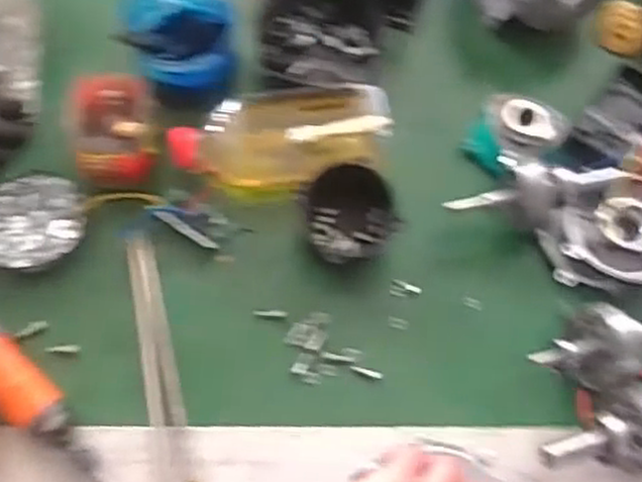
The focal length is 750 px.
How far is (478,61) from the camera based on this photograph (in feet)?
3.086

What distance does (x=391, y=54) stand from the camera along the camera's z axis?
3.172ft

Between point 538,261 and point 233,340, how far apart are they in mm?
337

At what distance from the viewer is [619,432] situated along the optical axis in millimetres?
655

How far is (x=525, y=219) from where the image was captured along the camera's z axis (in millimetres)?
761

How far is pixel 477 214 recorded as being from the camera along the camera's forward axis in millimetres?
789

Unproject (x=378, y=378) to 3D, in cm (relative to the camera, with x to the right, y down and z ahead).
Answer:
(5.6, 13.2, 73.4)

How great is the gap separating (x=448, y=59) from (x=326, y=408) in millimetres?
482

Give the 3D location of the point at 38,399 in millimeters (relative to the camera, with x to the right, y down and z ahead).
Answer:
(-249, 139, 684)

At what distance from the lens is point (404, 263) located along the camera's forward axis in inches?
30.02

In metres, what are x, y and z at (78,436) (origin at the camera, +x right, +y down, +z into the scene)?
(-0.219, 0.176, 0.701)

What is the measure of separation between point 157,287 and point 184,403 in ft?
0.378

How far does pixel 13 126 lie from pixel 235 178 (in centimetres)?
23.5

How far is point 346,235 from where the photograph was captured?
2.522 feet

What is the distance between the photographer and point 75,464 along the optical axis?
2.264 ft

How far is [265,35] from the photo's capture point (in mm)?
853
